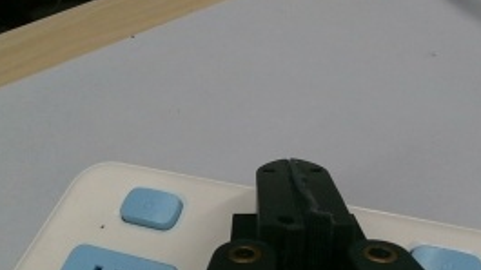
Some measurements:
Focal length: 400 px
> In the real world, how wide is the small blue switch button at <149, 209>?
12 mm
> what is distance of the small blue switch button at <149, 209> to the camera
118 mm
